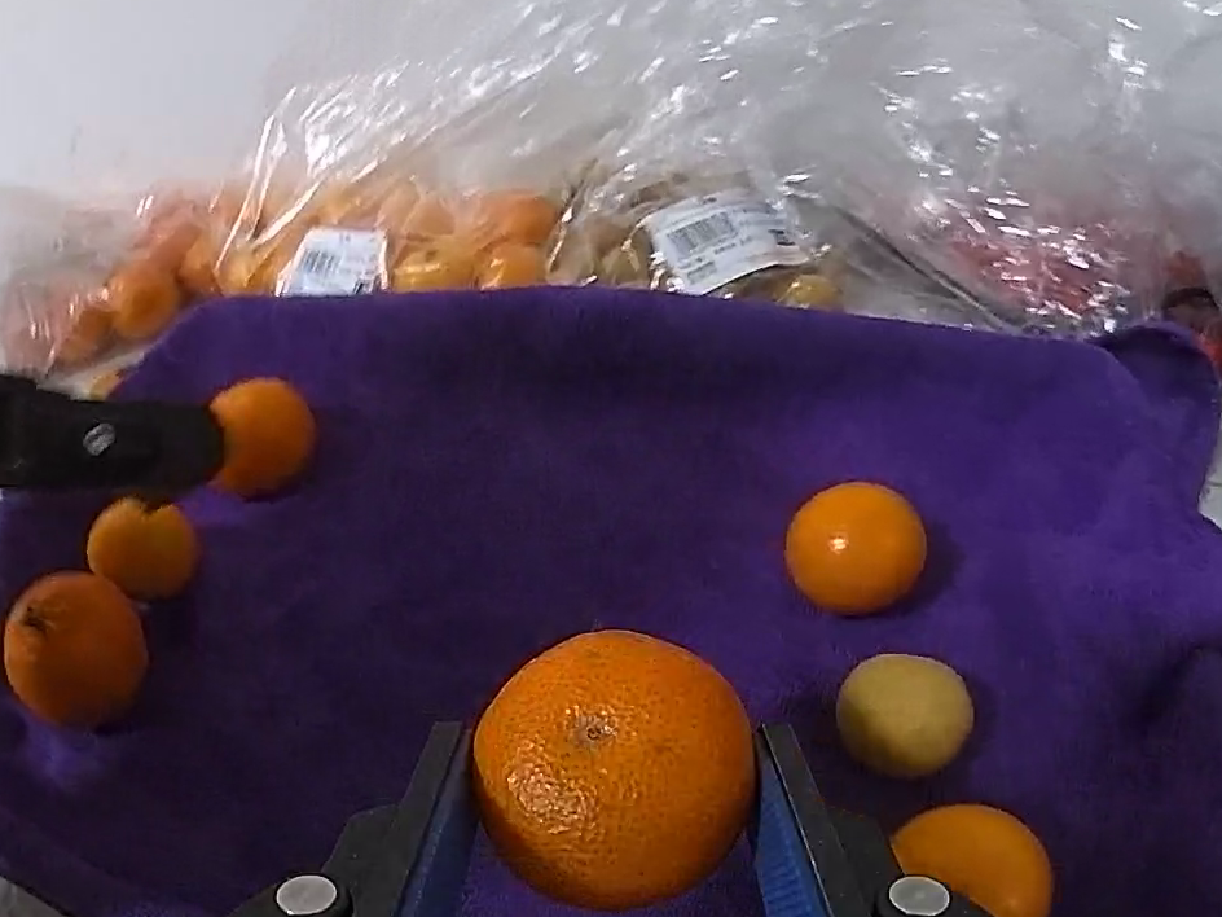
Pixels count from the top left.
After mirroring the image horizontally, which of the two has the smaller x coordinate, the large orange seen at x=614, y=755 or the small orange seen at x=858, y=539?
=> the small orange
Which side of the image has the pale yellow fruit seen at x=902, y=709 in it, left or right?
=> right
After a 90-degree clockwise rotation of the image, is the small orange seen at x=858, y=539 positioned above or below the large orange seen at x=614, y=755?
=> below
